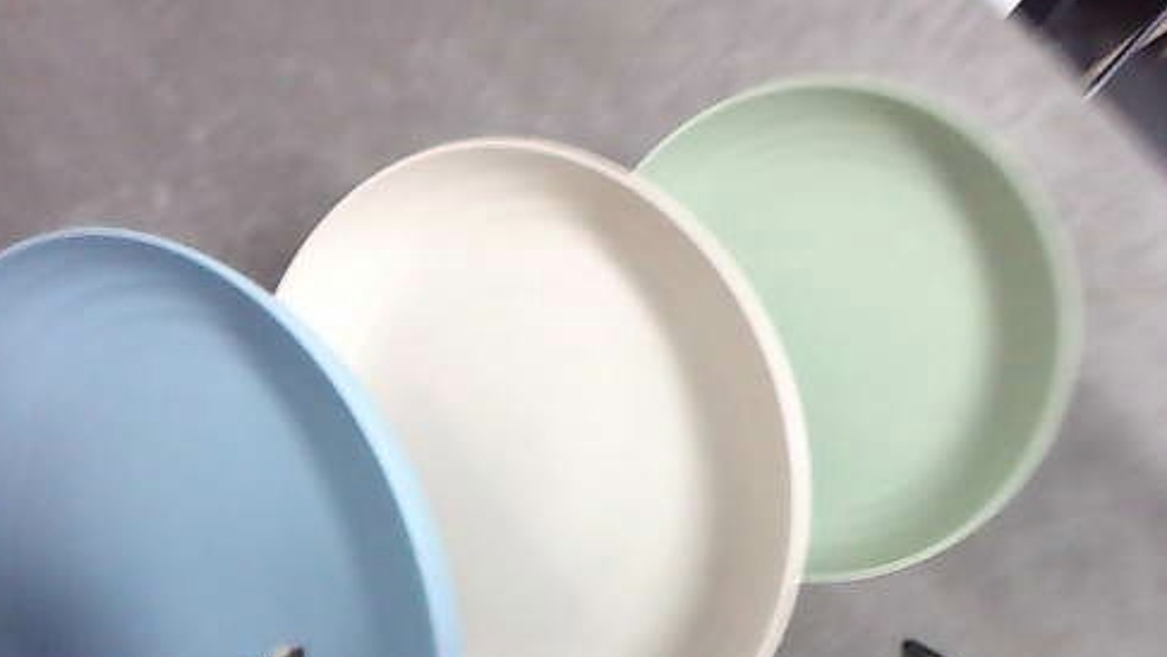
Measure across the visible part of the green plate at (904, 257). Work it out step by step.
True span ≈ 17.8 cm
Edges: (800, 82), (982, 521)
Span in pixels = √((982 - 800)² + (521 - 82)²) = 475 px
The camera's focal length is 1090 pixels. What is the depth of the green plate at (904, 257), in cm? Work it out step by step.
Distance = focal length · true span / span in pixels = 1090 · 17.8 / 475 = 40.8 cm
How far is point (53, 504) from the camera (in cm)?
29.5
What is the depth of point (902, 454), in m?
0.426
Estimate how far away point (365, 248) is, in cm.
35.4
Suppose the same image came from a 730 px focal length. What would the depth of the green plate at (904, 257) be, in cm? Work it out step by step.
Distance = focal length · true span / span in pixels = 730 · 17.8 / 475 = 27.4 cm
